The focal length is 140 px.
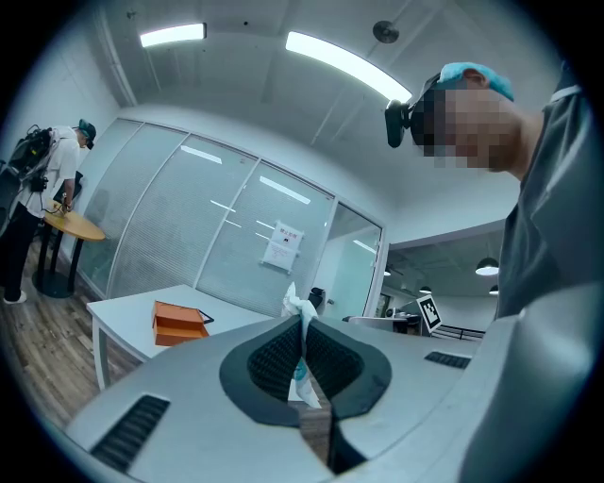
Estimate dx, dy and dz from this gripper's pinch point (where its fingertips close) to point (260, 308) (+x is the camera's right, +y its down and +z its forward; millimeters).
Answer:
(-429, 628, 1213)

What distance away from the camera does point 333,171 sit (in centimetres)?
188.7

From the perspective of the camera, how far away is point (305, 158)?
5.828 feet

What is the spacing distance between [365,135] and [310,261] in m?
2.209

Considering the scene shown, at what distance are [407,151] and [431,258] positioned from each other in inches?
105.34

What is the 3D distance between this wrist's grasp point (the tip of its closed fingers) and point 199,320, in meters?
0.773

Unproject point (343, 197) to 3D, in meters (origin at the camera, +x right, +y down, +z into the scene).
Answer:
(0.572, -0.596, 1.846)

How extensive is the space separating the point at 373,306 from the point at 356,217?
49.97 inches

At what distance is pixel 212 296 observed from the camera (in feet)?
3.905

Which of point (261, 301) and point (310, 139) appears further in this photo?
point (310, 139)

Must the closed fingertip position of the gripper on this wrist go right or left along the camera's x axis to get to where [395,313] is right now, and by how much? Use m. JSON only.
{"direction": "right", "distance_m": 0.170}

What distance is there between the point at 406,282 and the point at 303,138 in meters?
4.667

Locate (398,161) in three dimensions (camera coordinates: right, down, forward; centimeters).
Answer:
(171.6, -141.6, 204.5)

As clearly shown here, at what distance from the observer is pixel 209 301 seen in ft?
3.374

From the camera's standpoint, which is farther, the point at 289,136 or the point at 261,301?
the point at 289,136

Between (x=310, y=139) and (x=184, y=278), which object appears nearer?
(x=184, y=278)

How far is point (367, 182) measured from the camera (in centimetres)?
206.2

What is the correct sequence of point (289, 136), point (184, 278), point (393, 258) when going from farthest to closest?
point (393, 258) > point (289, 136) > point (184, 278)

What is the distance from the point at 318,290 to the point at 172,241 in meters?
1.689

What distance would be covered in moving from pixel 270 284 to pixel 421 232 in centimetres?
201.9

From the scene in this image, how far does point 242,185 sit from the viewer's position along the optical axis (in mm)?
1465

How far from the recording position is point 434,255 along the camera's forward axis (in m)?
2.704

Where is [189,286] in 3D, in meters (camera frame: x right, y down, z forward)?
(-1.093, 0.437, 1.137)

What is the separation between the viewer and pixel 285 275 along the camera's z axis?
1.460 metres

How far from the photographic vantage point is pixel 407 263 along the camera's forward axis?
3361mm

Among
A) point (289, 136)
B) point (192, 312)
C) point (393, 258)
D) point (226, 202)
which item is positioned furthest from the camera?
point (393, 258)

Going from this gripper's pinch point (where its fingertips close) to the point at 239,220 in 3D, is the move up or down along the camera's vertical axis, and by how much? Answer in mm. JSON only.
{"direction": "up", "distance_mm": 274}
